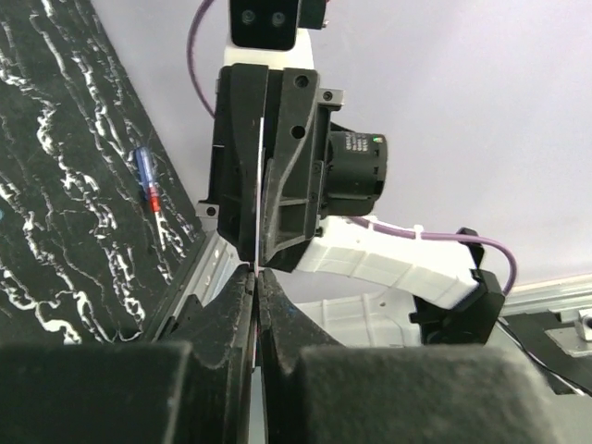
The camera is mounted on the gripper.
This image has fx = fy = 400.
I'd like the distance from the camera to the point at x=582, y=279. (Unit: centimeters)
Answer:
78.8 cm.
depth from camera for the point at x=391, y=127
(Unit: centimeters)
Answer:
66.8 cm.
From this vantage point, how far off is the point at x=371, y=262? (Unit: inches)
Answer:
15.6 in.
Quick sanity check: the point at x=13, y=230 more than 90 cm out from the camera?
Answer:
No.
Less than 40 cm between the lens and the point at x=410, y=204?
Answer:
No.
